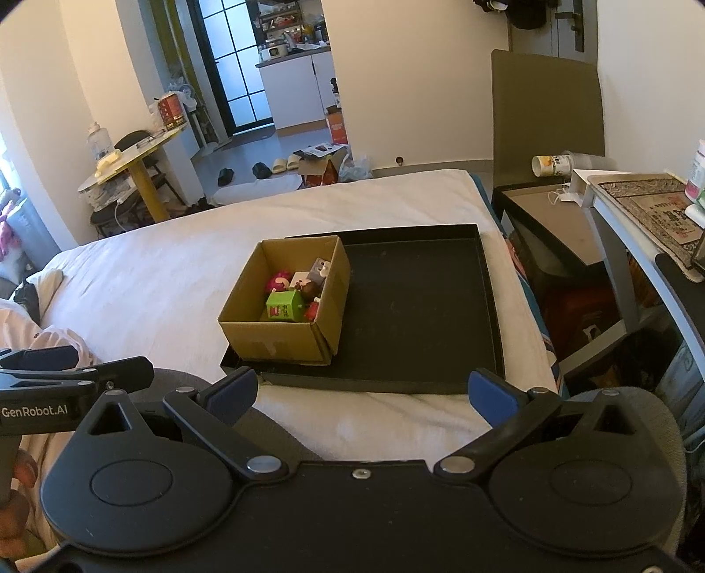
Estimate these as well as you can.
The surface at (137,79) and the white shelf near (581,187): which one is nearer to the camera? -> the white shelf near (581,187)
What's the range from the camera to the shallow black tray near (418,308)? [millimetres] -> about 509 millimetres
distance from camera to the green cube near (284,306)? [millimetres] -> about 489 millimetres
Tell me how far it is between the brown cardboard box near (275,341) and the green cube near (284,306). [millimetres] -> about 82 millimetres
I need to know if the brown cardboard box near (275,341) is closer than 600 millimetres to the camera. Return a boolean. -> true
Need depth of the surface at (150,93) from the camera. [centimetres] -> about 134.3 centimetres
